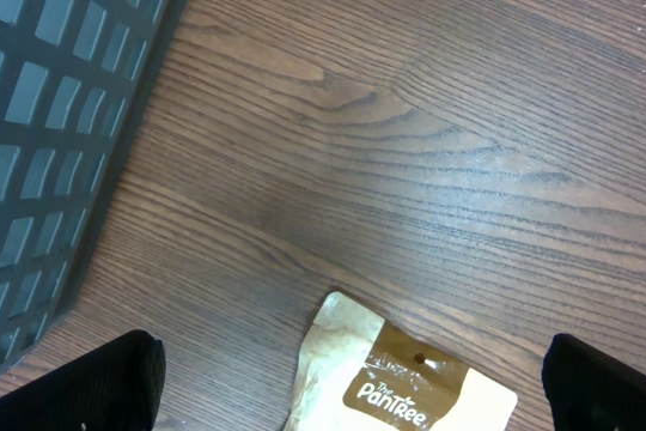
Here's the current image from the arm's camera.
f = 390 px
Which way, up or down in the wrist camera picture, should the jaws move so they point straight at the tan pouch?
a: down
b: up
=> a
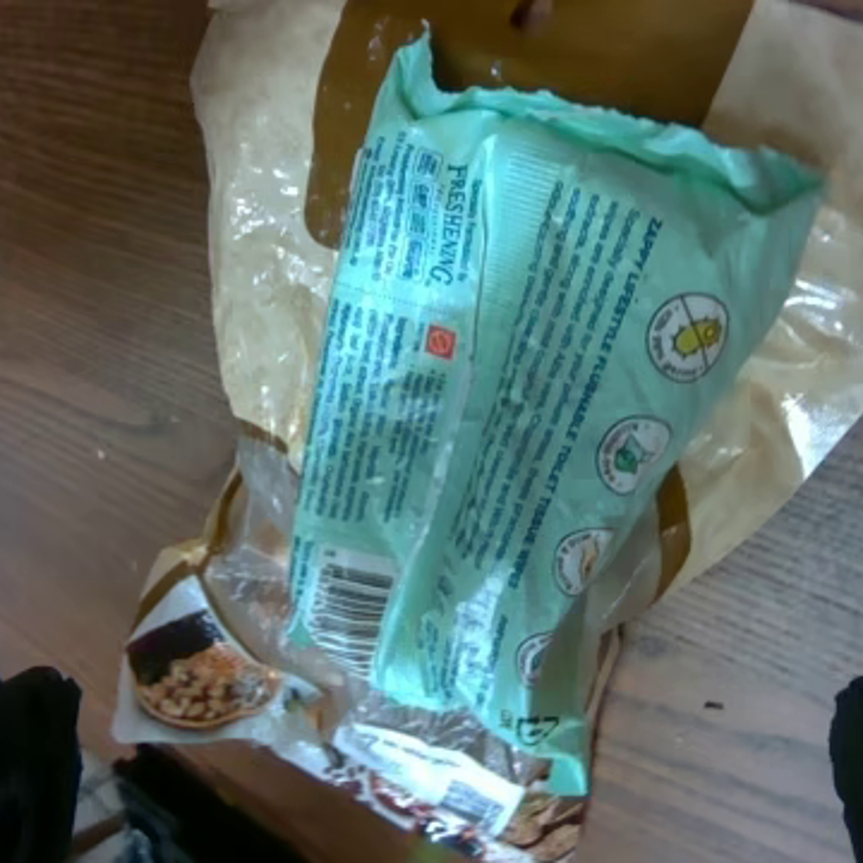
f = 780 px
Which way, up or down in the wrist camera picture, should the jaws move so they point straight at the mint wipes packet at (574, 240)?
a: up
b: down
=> a
